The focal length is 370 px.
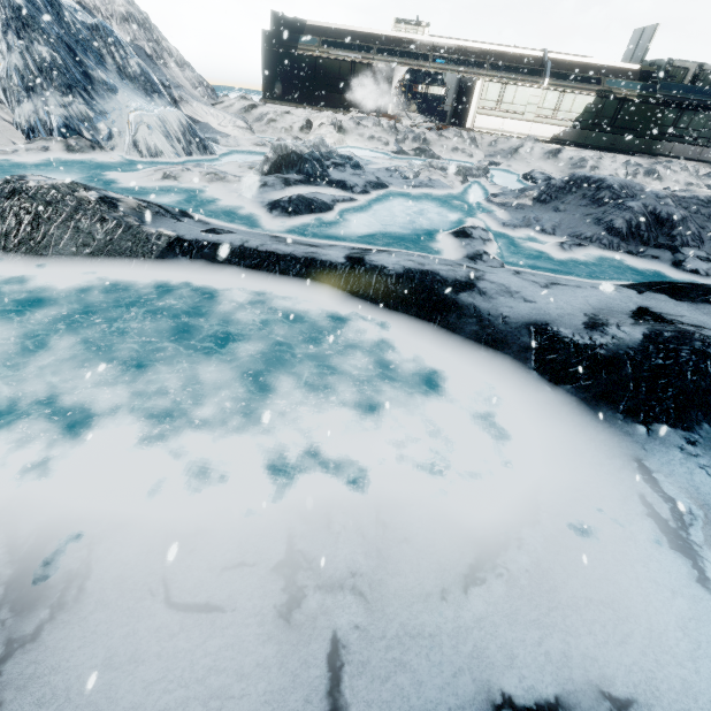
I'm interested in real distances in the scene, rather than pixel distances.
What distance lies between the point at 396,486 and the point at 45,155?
1565cm

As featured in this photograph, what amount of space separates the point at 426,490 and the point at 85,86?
19397 millimetres

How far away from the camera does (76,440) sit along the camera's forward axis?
416 centimetres

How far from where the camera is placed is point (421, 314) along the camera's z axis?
652cm

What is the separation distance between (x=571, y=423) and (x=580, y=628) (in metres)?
2.54

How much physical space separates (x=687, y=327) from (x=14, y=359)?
10.2m

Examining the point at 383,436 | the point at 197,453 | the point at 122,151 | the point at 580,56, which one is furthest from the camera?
the point at 580,56

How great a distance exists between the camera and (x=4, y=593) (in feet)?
9.18

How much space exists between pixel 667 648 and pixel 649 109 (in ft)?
100.0

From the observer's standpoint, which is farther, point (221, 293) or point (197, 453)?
point (221, 293)

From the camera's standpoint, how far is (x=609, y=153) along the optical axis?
2383cm

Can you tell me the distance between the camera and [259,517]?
11.8ft

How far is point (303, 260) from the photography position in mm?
7473

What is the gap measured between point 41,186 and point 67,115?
8.91 m

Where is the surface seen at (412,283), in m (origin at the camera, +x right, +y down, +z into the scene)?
(1.09, -1.37, 7.00)

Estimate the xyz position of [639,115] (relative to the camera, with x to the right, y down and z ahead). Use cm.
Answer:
(1762, -1489, 2274)

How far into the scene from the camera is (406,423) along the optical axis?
4.84 metres

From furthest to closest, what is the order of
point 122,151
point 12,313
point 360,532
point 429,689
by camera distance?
point 122,151
point 12,313
point 360,532
point 429,689

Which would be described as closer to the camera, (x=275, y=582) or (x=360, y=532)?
(x=275, y=582)

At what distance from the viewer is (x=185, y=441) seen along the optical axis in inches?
169

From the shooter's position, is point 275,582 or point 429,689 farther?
point 275,582

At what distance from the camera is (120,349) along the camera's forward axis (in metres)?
5.47

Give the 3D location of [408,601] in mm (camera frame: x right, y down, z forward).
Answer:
(444, 2028, 3036)
